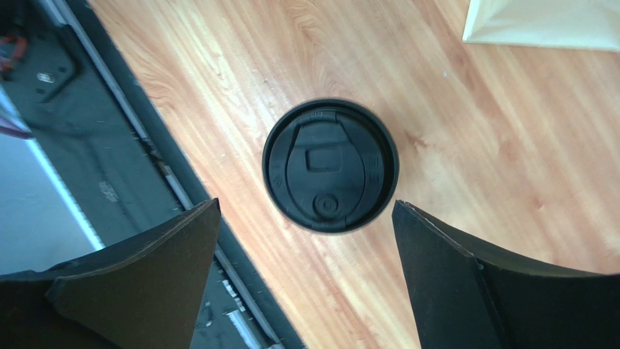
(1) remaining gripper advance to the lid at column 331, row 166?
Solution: 1.6 inches
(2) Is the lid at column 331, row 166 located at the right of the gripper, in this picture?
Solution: yes
